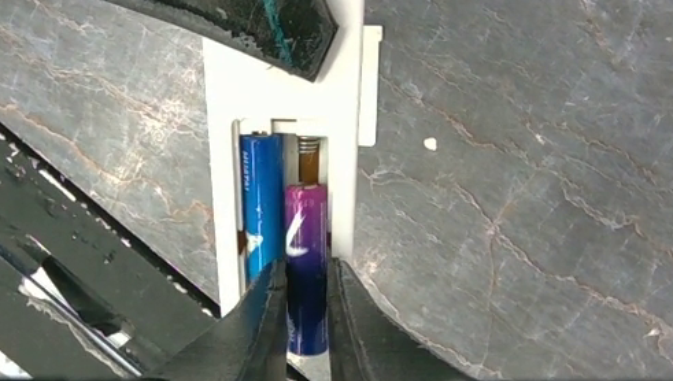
- Is the surface at (x=448, y=56) in excess of 58 centimeters from the lens? Return JSON.
- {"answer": false}
- What distance is the surface at (x=536, y=48) from the camera at (cm)? Return JSON.
- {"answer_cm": 30.1}
- Quick one: depth of the surface at (x=428, y=343) (cm)? Return JSON.
- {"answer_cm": 33.6}
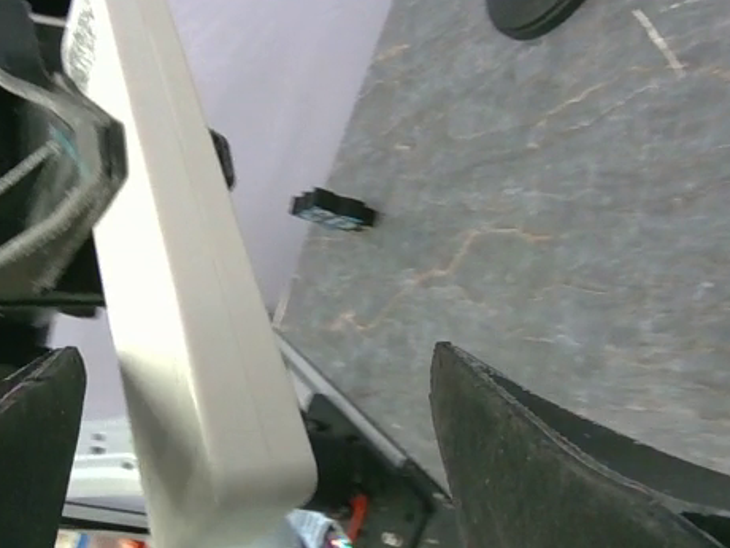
- Is the surface at (x=222, y=197) in excess of 20 centimeters from the lens? Return JSON.
- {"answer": false}
- What distance is the surface at (x=484, y=48) from the camera at (cm)? Return JSON.
- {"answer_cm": 58.3}
- Quick one: depth of the surface at (x=111, y=204) (cm)? Return JSON.
- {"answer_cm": 14.8}
